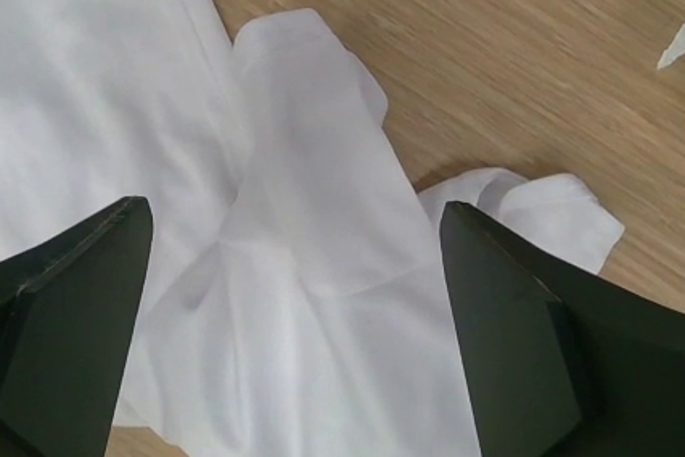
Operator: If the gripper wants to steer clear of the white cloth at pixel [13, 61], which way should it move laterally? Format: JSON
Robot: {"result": "right"}
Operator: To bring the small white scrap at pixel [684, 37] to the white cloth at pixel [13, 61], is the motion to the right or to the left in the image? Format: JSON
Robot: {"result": "left"}
